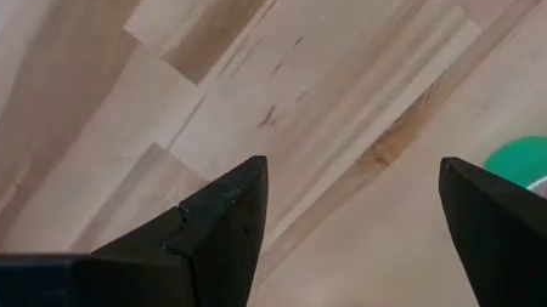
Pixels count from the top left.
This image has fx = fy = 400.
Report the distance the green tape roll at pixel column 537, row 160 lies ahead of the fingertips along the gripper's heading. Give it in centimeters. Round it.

8 cm

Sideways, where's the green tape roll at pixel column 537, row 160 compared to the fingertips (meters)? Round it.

right: 0.10 m

